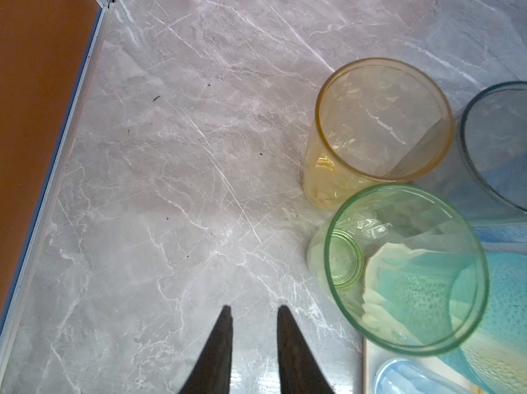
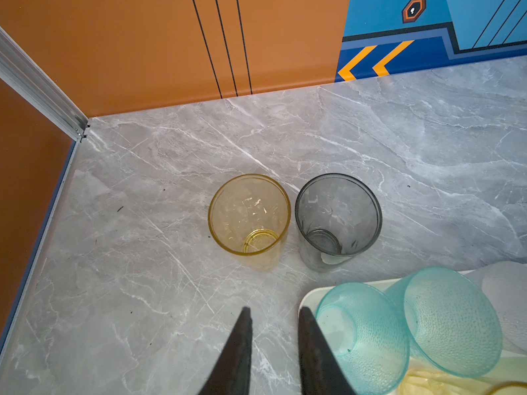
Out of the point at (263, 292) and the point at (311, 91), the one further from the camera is the point at (311, 91).
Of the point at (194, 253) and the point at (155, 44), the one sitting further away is the point at (155, 44).
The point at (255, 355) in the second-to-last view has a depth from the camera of 0.237 m.
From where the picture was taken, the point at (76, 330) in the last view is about 0.327 m away.
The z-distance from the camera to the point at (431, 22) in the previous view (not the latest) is 0.331 m.
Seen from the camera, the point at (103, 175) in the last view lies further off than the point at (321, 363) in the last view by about 0.380 m.
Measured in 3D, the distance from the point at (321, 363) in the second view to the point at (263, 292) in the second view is 0.271 m.
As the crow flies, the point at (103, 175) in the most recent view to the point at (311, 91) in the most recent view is 0.456 m.
